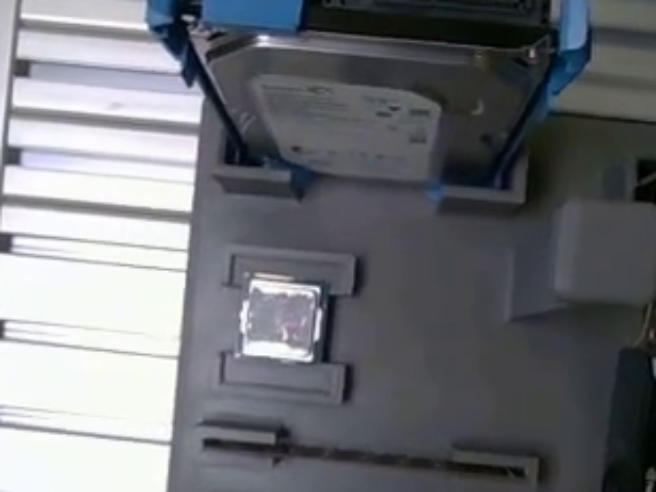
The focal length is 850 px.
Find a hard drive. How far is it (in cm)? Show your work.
Pixel: (363, 79)
Endpoints: (182, 62), (550, 103)
Size in the image = sqrt((550 - 182)^2 + (103 - 62)^2) = 370 px
Real size: about 11.1 cm
Depth = focal length * real size / size in the image = 850 * 11.1 / 370 = 25.5 cm
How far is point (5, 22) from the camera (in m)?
0.378
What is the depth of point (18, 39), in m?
0.379
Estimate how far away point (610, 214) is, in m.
0.232
